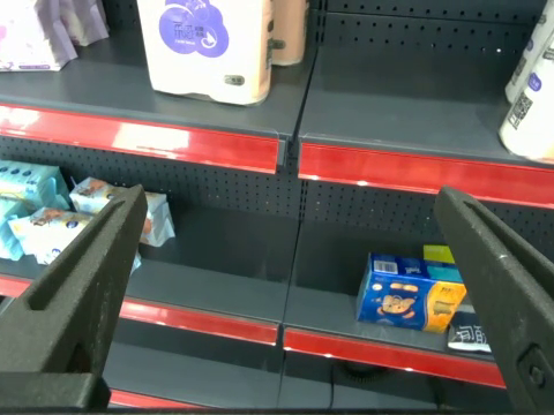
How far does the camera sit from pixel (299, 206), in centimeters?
84.7 centimeters.
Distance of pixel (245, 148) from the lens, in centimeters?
41.8 centimeters.
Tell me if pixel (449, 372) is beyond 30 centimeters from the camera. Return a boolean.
True
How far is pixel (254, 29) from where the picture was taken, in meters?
0.406 meters.
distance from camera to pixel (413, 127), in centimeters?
43.9 centimeters.
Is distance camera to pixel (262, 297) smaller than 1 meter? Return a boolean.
True
